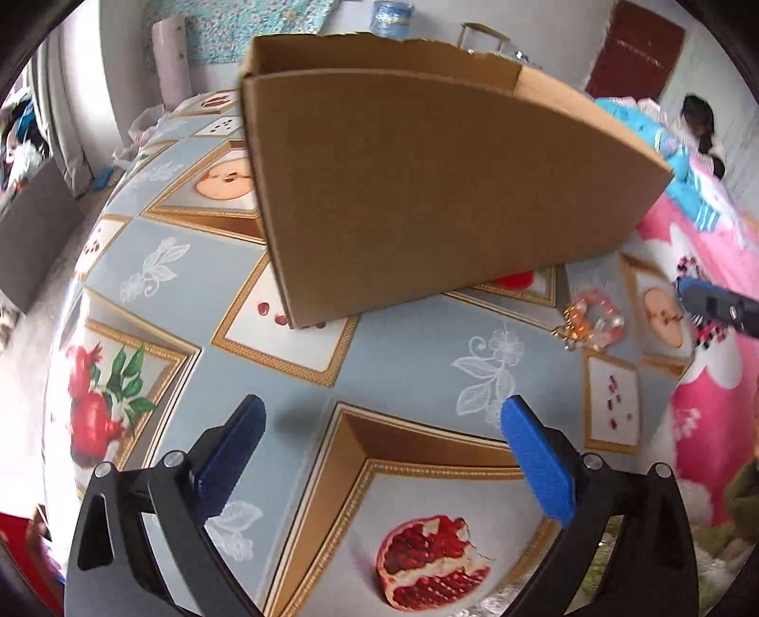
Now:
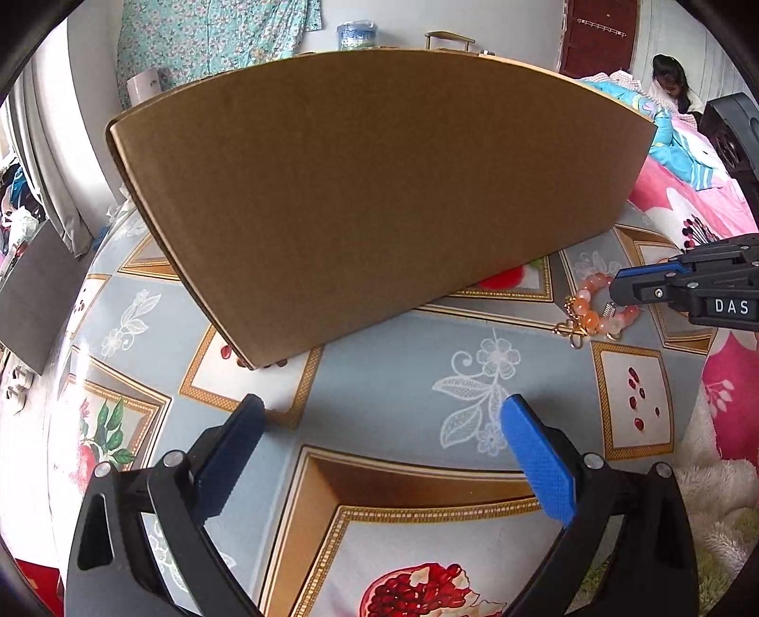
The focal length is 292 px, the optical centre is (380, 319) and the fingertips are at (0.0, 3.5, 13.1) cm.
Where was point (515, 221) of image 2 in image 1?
[541, 236]
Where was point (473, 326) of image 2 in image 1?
[488, 316]
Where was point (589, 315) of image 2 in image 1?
[582, 324]
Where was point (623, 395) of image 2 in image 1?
[603, 397]
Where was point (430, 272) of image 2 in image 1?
[466, 265]
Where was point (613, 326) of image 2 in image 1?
[601, 339]
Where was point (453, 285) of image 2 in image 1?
[477, 278]
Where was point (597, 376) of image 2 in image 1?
[583, 377]
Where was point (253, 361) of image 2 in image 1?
[297, 320]
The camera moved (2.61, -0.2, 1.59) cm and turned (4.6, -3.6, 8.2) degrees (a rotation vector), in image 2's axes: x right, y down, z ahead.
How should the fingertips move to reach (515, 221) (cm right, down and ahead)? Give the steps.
In image 1: (541, 236)
Lens distortion: too large to triangulate
Estimated depth ~ 12.1 cm
Right of the camera ~ 6.4 cm
Down from the camera ~ -4.6 cm
From the fingertips = (right, down, depth) - fingertips = (6.4, -4.6, 12.1) - (0.0, 3.5, 13.1) = (6.4, -8.1, -1.0) cm
If I closed now, would that point be between the fingertips? no
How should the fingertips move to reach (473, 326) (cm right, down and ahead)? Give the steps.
In image 1: (488, 316)
Lens distortion: too large to triangulate
Estimated depth ~ 13.9 cm
Right of the camera ~ 4.6 cm
Down from the camera ~ 0.3 cm
From the fingertips = (right, down, depth) - fingertips = (4.6, 0.3, 13.9) - (0.0, 3.5, 13.1) = (4.6, -3.2, 0.8) cm
If I closed now, would that point be between the fingertips? no
